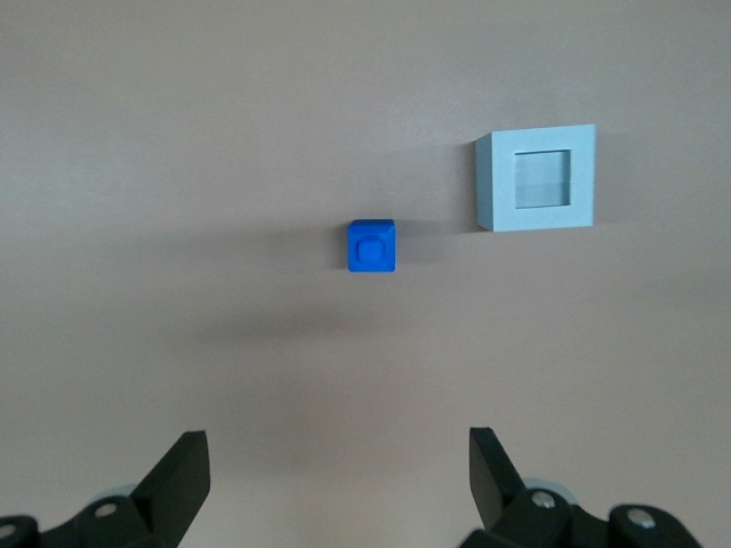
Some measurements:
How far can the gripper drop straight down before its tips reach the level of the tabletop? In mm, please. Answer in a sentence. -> The fingertips are 351 mm off the tabletop.
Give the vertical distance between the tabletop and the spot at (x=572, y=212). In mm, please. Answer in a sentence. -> The spot at (x=572, y=212) is 82 mm above the tabletop.
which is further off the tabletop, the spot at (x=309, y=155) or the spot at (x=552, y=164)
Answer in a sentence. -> The one that's higher is the spot at (x=552, y=164).
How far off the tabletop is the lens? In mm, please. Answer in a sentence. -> The camera is 492 mm above the tabletop.
